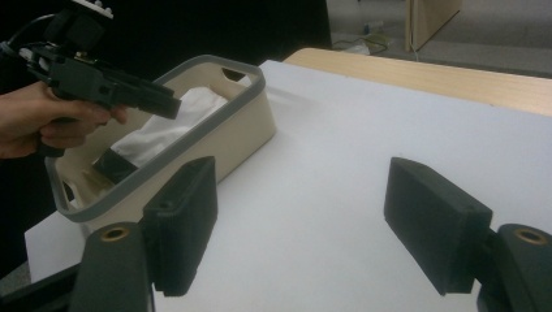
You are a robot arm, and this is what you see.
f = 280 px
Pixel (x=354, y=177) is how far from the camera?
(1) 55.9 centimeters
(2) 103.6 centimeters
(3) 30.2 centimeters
(3)
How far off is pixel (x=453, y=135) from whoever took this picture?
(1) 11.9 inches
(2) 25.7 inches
(1)
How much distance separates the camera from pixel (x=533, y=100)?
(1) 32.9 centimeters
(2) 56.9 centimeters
(1)
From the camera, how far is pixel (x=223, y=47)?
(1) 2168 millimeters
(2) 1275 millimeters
(2)
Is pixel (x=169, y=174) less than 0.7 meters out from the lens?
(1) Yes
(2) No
(1)
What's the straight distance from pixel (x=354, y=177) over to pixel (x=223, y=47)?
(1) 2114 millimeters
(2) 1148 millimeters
(2)
